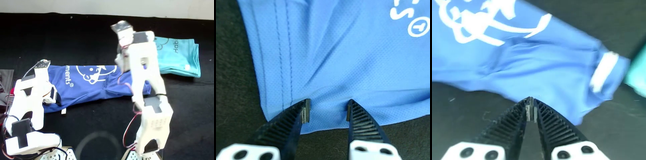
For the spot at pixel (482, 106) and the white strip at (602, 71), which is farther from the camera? spot at pixel (482, 106)
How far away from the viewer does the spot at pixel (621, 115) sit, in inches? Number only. 9.1
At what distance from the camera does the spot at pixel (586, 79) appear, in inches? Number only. 8.0
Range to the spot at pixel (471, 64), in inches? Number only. 7.8
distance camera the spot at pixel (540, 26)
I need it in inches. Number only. 7.1
